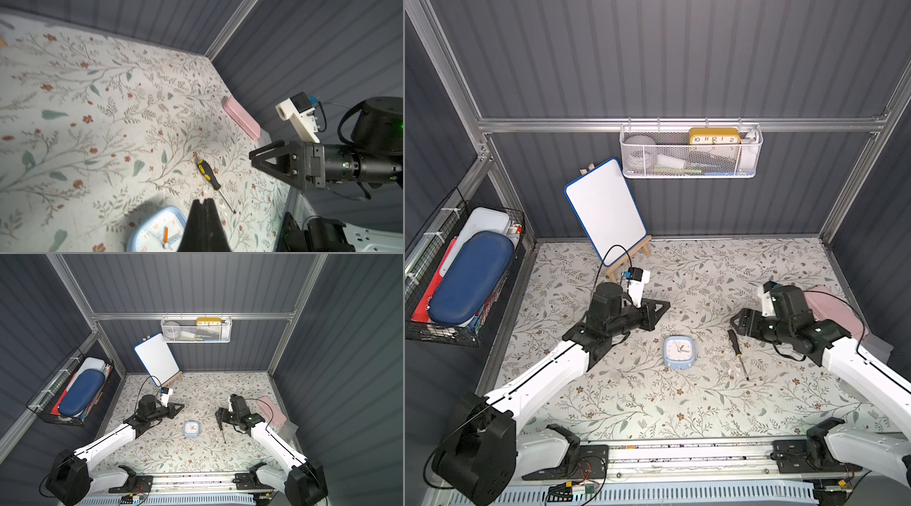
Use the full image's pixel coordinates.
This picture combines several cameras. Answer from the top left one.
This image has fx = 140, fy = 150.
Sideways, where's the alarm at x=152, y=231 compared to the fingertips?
2.9 inches left.
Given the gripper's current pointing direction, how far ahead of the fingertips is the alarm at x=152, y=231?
Roughly 2.5 inches.
